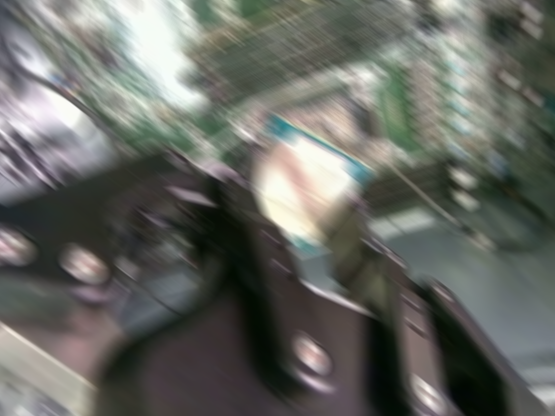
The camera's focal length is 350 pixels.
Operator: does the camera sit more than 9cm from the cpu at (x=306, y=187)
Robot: yes
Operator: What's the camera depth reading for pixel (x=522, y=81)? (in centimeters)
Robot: 21.6cm
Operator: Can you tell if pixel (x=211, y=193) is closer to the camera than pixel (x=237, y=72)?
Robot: yes
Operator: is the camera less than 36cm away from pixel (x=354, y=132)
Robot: yes
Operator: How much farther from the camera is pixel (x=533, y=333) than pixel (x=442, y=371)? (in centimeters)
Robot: 8.6cm
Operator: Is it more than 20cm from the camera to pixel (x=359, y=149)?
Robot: yes
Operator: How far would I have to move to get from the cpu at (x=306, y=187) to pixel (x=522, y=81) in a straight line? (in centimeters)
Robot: 17.6cm
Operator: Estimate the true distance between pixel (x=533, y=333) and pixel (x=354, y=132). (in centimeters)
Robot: 15.4cm
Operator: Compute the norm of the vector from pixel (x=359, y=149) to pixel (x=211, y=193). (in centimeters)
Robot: 15.9cm
